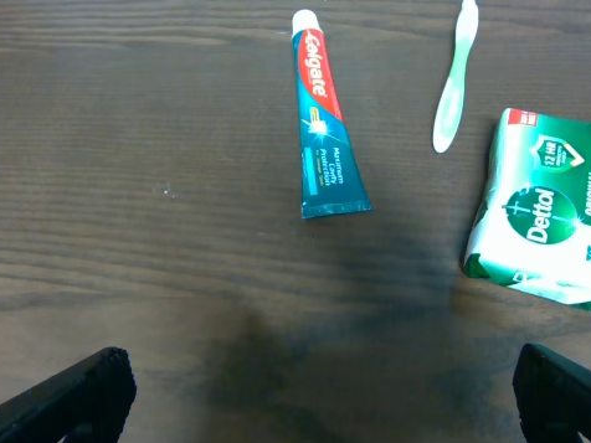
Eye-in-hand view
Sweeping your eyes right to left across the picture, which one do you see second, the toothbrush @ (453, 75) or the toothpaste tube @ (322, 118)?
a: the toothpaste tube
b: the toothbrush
a
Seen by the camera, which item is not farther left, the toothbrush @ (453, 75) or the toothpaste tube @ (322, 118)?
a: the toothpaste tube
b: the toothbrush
b
